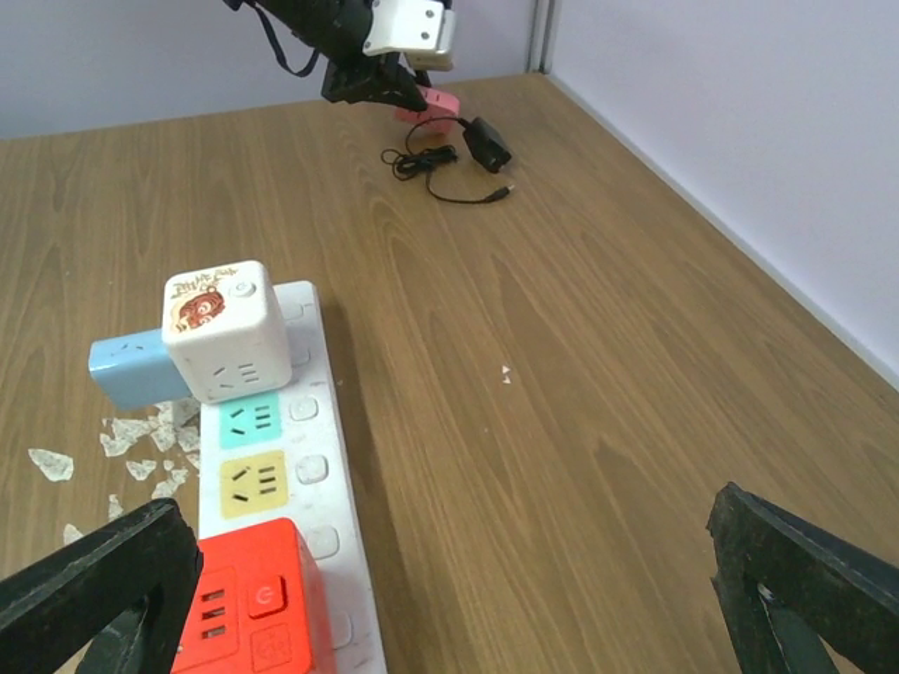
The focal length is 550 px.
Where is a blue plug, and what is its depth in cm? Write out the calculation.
Pixel: (131, 368)
Opposite edges: (94, 379), (173, 362)
Size in pixels = √((173 − 94)² + (379 − 362)²) = 81 px
Actual size ≈ 4.1 cm
Distance = focal length × actual size / size in pixels = 550 × 4.1 / 81 = 27.8 cm
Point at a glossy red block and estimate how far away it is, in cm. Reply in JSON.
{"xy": [254, 611], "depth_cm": 19.2}
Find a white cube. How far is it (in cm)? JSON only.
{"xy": [226, 327], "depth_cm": 28.5}
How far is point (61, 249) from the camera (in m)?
0.460
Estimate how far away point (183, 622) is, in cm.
9.0
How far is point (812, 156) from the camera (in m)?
0.428
